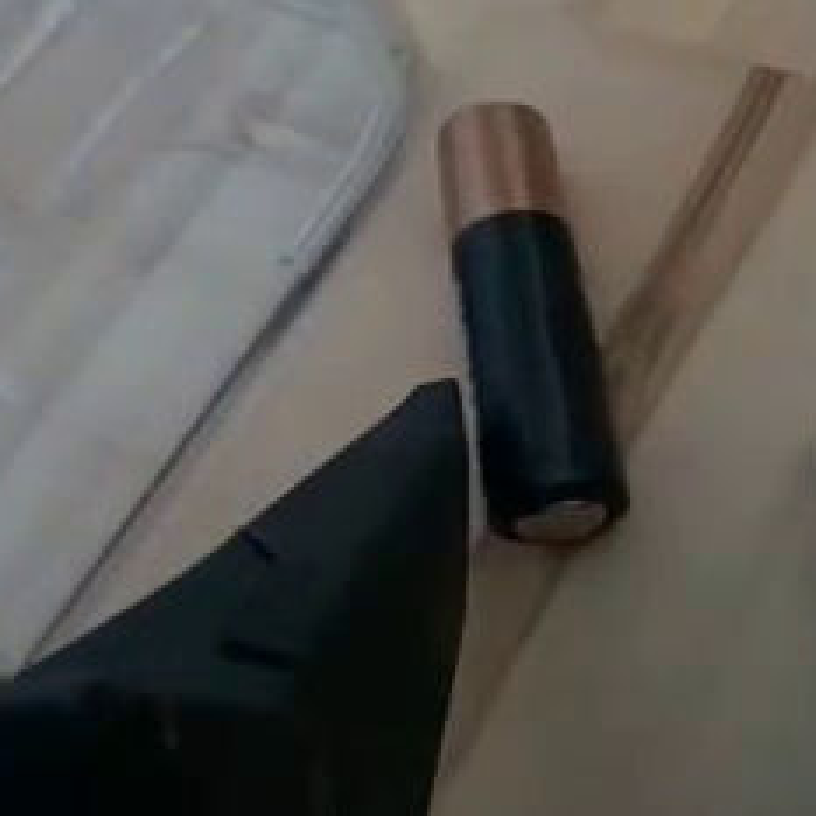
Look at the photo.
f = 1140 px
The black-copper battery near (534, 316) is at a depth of 0.117 meters.
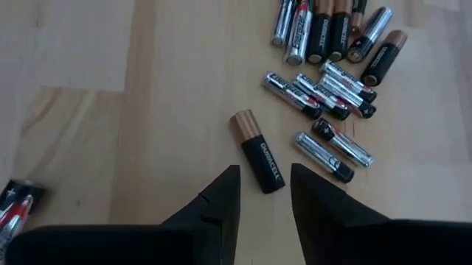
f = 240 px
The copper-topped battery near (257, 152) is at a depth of 0.136 meters.
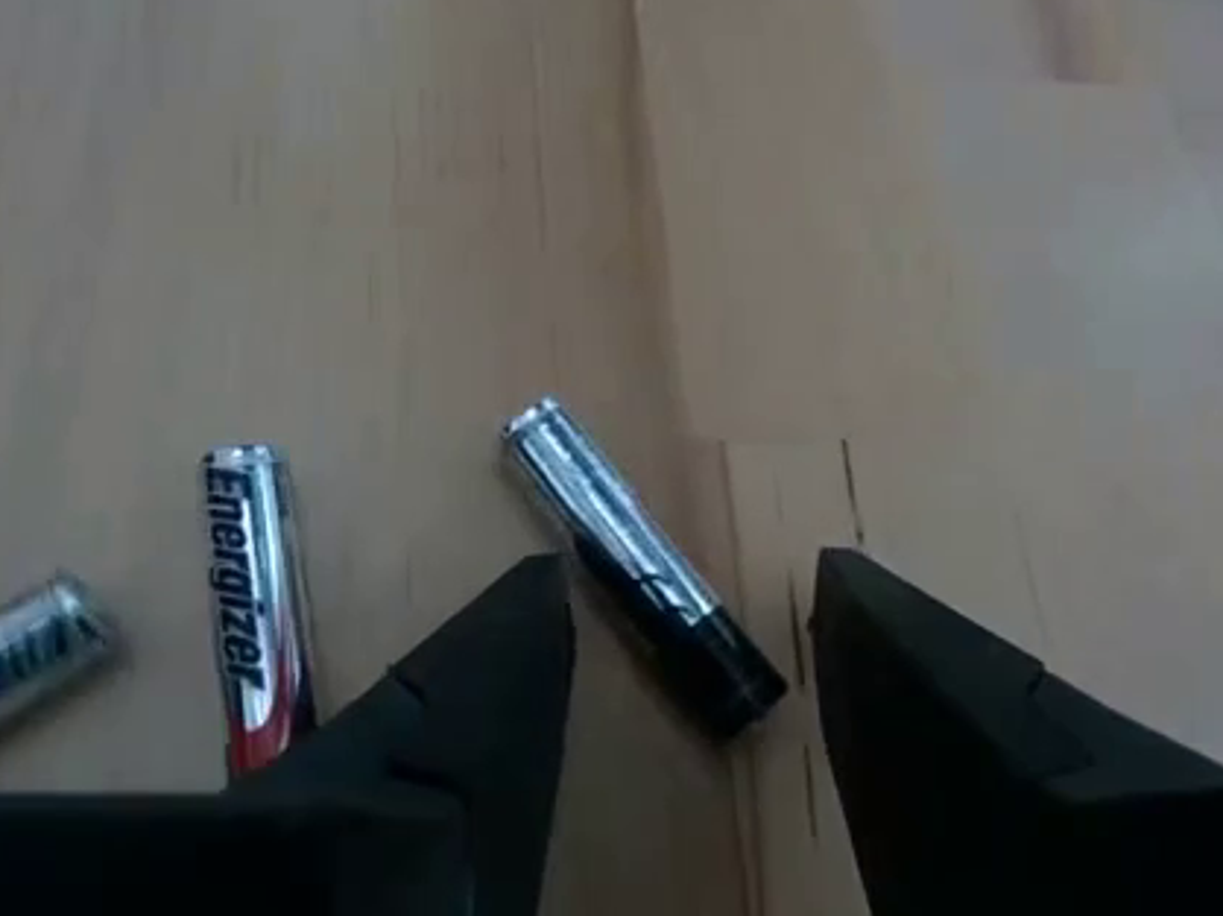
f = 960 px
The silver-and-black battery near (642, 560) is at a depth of 0.103 meters.
